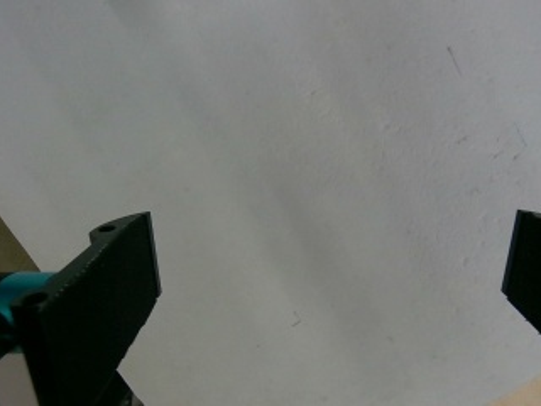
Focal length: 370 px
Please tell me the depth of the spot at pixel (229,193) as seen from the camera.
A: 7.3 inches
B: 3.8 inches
A: 7.3 inches
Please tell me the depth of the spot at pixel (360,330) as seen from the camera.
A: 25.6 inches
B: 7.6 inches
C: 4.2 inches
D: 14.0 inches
B: 7.6 inches
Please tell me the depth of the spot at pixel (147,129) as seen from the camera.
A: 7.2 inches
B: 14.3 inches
A: 7.2 inches
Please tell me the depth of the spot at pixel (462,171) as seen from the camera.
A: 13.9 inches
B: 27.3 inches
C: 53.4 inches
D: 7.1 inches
D: 7.1 inches
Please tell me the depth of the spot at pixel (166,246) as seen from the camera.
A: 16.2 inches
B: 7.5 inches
B: 7.5 inches
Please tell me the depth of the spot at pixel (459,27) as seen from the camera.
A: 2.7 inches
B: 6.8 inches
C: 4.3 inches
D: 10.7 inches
B: 6.8 inches
